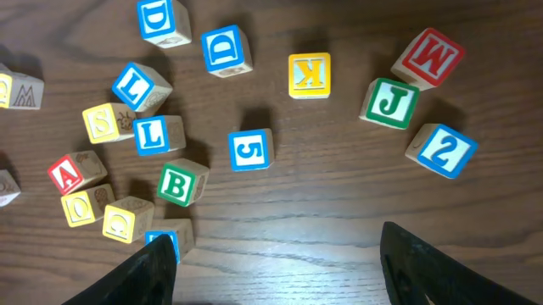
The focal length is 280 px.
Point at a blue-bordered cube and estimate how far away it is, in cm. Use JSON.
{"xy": [249, 143], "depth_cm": 21.3}
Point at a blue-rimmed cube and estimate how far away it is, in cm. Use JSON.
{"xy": [442, 149], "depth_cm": 18.8}
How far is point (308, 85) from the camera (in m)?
0.200
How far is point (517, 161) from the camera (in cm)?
20.8
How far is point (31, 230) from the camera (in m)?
0.299
